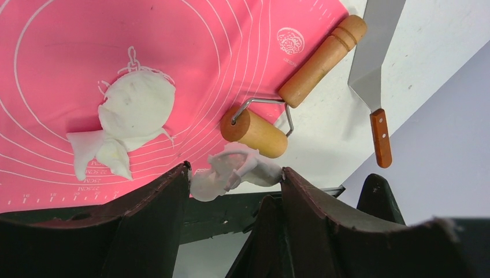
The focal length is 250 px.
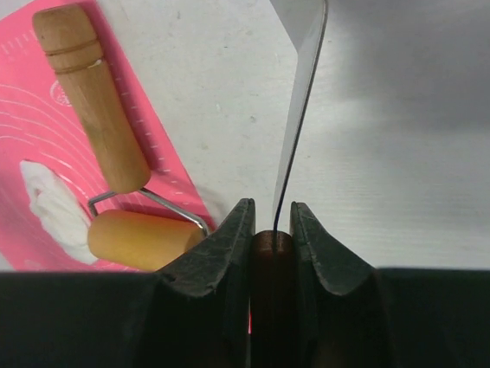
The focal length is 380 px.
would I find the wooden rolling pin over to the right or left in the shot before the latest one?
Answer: Right
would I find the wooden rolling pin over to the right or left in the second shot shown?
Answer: Left
